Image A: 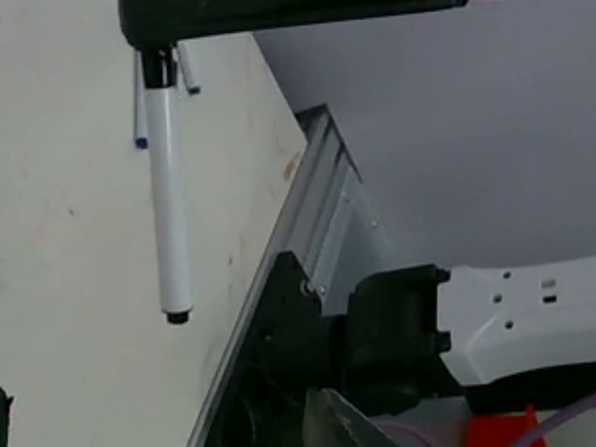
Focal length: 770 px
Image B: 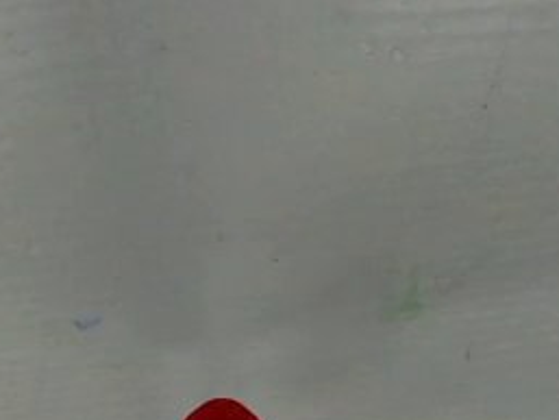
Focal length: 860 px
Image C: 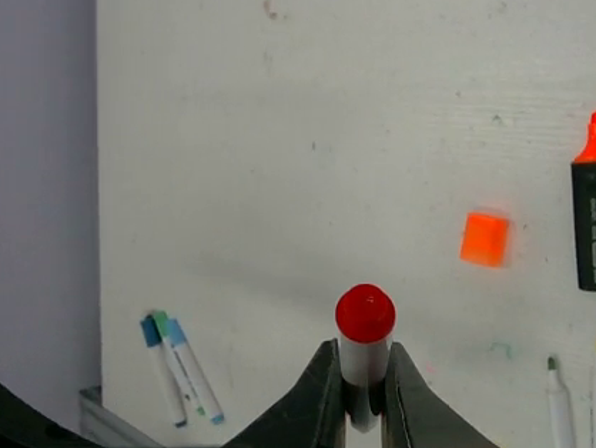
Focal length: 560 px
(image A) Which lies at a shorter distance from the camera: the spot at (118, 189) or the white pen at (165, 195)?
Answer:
the white pen at (165, 195)
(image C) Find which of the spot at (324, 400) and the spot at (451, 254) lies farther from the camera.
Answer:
the spot at (451, 254)
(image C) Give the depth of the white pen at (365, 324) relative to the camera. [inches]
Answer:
around 4.1 inches
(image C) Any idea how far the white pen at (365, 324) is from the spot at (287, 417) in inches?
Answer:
around 0.9 inches
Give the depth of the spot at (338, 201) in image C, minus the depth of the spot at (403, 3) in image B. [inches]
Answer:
11.9 inches
